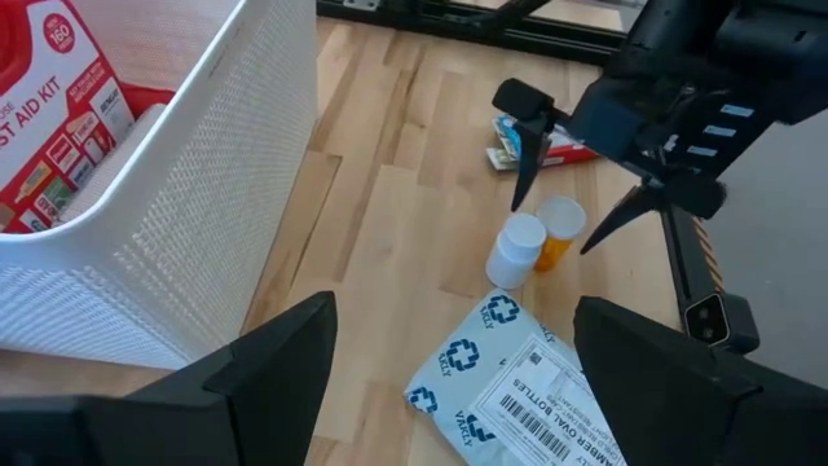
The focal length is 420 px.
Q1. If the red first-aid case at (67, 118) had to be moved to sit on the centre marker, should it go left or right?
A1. right

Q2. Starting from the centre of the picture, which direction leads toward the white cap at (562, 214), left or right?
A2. right

